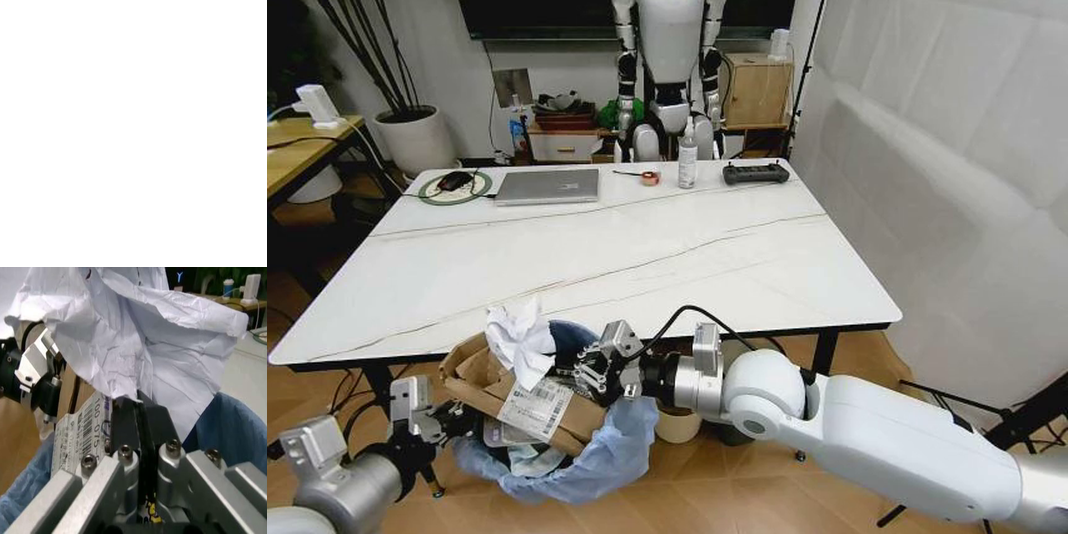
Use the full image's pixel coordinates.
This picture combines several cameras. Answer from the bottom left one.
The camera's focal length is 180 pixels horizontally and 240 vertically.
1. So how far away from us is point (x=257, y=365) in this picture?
About 62.4 cm.
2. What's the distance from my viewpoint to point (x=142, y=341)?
Depth: 13.3 cm.
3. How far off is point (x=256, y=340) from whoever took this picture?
Roughly 80.0 cm.
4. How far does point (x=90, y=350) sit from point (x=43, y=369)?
Approximately 11.6 cm.
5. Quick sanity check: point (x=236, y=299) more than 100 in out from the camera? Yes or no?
No
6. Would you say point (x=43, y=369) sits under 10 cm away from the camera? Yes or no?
No
